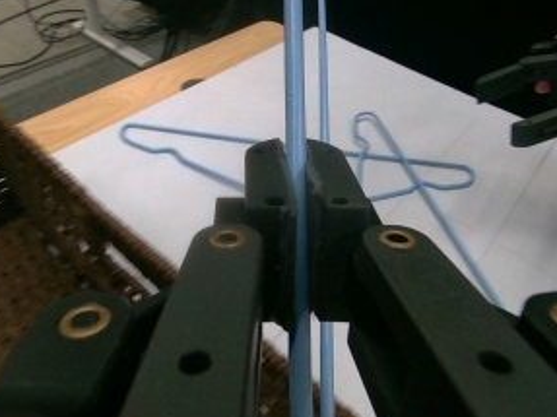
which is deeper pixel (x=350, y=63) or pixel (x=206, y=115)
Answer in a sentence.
Of pixel (x=350, y=63) and pixel (x=206, y=115), the one sitting further away is pixel (x=350, y=63).
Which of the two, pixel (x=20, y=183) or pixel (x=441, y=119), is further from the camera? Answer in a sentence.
Between pixel (x=20, y=183) and pixel (x=441, y=119), the more distant from the lens is pixel (x=441, y=119).
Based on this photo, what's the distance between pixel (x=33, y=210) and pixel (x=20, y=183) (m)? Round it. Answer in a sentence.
The actual distance between pixel (x=33, y=210) and pixel (x=20, y=183) is close to 0.02 meters.
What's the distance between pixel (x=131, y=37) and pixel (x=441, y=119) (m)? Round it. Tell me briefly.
Straight-line distance, pixel (x=131, y=37) to pixel (x=441, y=119): 1.78 meters.
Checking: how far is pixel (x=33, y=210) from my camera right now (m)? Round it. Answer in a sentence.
The picture puts pixel (x=33, y=210) at a depth of 0.33 meters.
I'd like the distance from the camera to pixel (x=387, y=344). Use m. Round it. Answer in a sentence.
The z-distance from the camera to pixel (x=387, y=344) is 0.08 meters.
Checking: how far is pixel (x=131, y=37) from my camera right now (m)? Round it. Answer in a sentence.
Along the camera's viewing axis, pixel (x=131, y=37) is 1.94 meters out.
